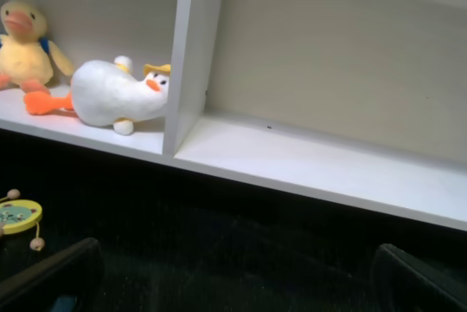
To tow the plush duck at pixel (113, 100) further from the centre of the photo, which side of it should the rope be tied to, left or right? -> Left
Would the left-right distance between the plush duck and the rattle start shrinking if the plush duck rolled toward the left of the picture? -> Yes
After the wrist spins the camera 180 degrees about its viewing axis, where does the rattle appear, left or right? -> Right
